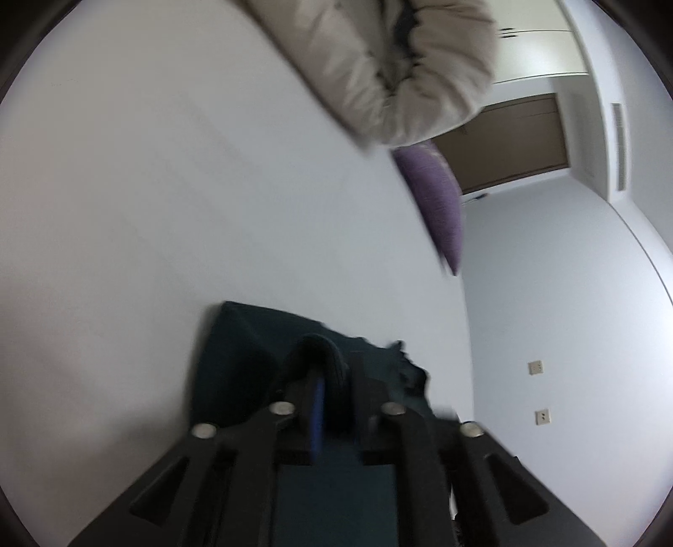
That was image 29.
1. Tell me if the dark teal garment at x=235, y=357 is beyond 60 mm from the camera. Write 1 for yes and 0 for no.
1
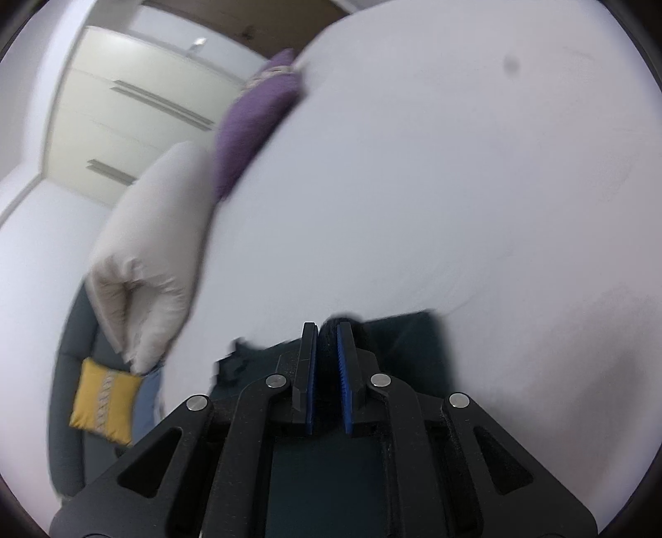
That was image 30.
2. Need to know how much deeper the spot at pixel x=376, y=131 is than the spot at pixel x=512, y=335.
About 133 mm.
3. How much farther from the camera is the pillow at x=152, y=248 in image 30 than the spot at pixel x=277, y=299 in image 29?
356 mm.
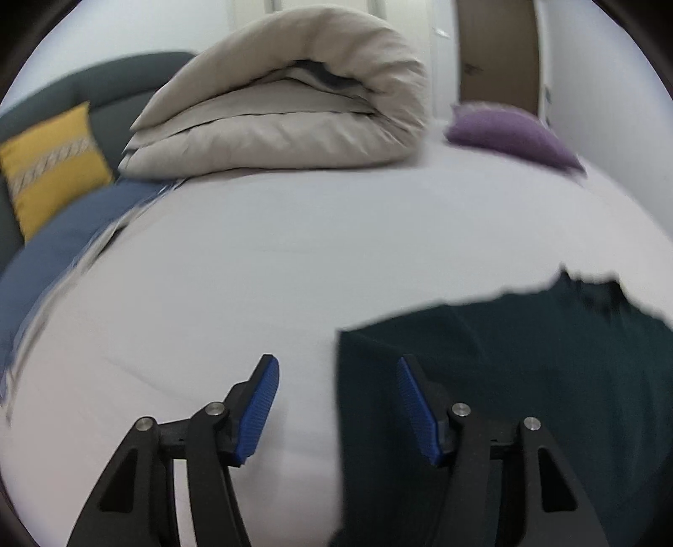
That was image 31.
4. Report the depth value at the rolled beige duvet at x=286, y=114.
About 421 mm.
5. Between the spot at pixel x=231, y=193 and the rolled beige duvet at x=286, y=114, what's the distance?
About 201 mm.
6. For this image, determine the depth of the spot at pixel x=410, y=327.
About 169 mm.
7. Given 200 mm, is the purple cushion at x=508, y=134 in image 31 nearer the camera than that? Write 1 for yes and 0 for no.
0
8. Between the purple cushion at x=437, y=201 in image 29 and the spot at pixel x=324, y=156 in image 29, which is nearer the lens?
The spot at pixel x=324, y=156 in image 29.
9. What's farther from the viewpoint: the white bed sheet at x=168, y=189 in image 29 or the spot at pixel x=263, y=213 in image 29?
The spot at pixel x=263, y=213 in image 29.
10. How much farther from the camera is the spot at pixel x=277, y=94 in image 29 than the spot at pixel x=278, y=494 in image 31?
121 mm.
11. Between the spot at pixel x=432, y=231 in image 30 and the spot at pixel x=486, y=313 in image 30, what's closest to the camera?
The spot at pixel x=486, y=313 in image 30.
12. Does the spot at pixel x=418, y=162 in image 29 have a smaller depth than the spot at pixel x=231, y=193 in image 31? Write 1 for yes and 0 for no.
0
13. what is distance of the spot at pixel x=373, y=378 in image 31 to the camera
About 145 mm.
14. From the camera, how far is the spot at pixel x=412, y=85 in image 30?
About 197 mm.
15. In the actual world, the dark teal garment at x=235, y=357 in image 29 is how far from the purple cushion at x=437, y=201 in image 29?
About 692 mm.
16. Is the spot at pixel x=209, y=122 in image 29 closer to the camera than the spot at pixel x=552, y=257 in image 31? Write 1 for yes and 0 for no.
1
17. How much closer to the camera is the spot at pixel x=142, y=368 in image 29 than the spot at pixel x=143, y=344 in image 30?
599 mm.
